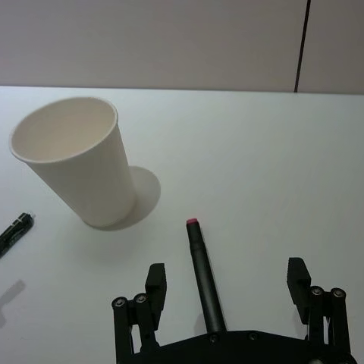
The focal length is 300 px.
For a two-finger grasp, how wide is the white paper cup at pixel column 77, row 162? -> 3.3 inches
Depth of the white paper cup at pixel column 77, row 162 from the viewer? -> 9.0 inches
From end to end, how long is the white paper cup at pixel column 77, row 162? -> 4.9 inches
